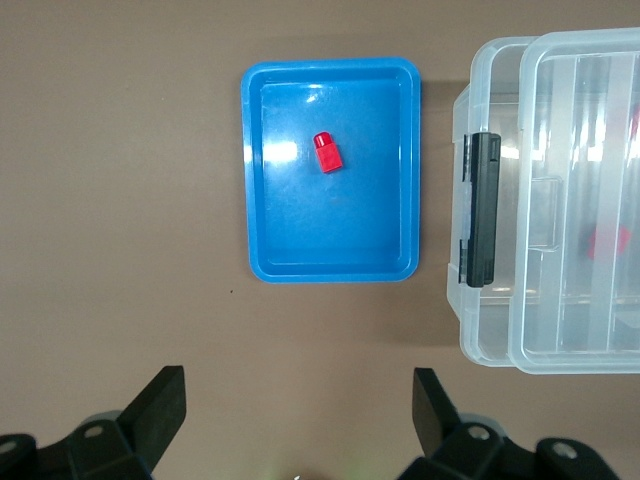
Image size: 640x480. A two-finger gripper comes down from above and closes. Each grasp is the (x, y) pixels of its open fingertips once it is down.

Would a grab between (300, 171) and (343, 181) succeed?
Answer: No

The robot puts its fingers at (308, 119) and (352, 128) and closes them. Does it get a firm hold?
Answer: No

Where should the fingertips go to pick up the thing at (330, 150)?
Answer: [[311, 157], [343, 147]]

